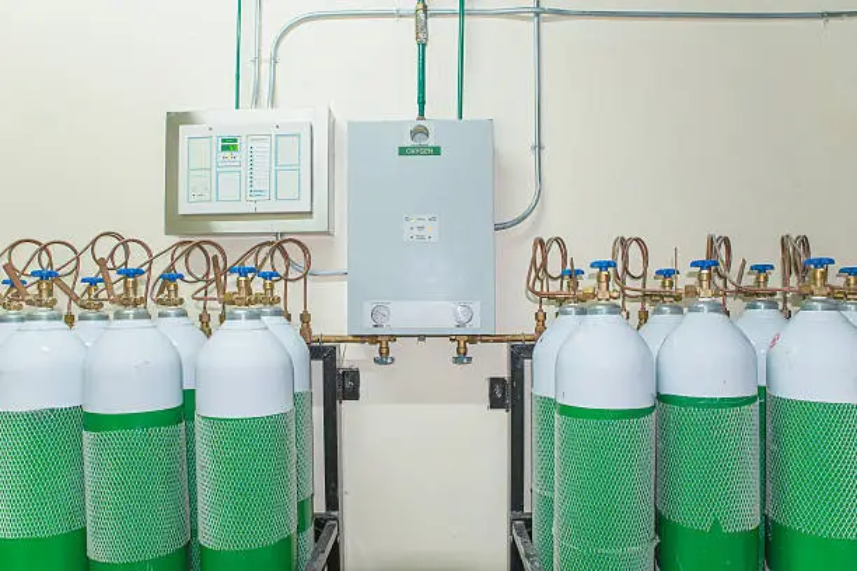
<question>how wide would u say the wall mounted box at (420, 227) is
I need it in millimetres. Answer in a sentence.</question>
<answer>Width-wise, the wall mounted box at (420, 227) comes in at 400 millimetres.</answer>
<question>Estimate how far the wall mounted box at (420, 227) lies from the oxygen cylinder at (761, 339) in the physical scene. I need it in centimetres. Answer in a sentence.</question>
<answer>The oxygen cylinder at (761, 339) and the wall mounted box at (420, 227) are 92.3 centimetres apart.</answer>
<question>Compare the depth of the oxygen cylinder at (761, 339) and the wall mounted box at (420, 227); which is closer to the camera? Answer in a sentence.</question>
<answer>The nearer to the camera, of the oxygen cylinder at (761, 339) and the wall mounted box at (420, 227), is the oxygen cylinder.</answer>
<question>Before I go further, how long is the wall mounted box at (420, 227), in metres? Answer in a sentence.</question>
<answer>At its longest, the wall mounted box at (420, 227) measures roughly 0.588 metres.</answer>
